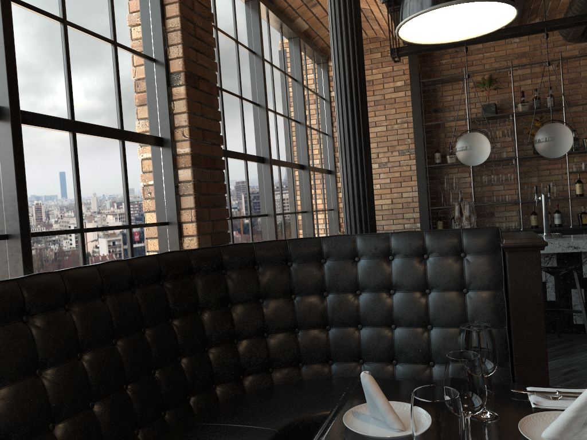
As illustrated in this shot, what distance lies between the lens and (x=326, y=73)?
7.22m

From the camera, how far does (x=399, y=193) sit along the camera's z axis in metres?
6.98

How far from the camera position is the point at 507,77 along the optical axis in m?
6.83

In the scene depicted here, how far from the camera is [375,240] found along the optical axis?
8.67 ft

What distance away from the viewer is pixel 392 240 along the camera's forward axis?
2.62 metres

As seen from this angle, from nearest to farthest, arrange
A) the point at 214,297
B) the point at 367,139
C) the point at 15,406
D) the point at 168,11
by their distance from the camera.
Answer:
the point at 15,406 < the point at 214,297 < the point at 367,139 < the point at 168,11

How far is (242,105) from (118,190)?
76.2 inches

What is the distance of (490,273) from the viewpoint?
2.42 m

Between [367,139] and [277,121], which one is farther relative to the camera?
[277,121]

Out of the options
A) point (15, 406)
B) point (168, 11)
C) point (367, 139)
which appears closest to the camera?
point (15, 406)

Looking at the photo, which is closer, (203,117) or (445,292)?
(445,292)

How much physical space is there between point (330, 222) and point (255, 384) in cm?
477

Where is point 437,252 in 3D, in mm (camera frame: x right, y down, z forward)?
(715, 164, 2531)

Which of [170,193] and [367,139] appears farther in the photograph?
[170,193]

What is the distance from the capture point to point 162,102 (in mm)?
3336

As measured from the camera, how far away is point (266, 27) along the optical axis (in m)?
5.29

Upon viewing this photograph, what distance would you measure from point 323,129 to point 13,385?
19.6ft

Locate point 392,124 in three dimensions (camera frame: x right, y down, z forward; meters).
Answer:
(1.37, -1.31, 6.99)

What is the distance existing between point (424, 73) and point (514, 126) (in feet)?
4.71

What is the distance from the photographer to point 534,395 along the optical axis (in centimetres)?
148

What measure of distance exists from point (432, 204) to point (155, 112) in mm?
4874

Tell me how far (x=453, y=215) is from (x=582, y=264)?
230 cm

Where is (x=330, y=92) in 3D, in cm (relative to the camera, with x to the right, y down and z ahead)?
(53, -182, 724)
